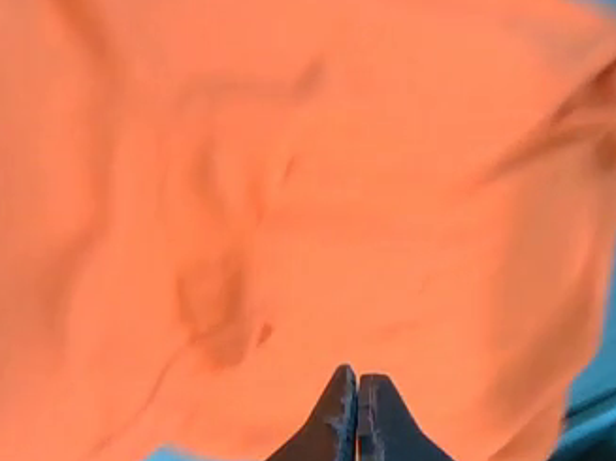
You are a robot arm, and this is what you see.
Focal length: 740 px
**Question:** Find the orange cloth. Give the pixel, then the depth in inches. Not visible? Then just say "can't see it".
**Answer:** (153, 121), 10.5 inches

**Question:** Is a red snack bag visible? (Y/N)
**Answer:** N

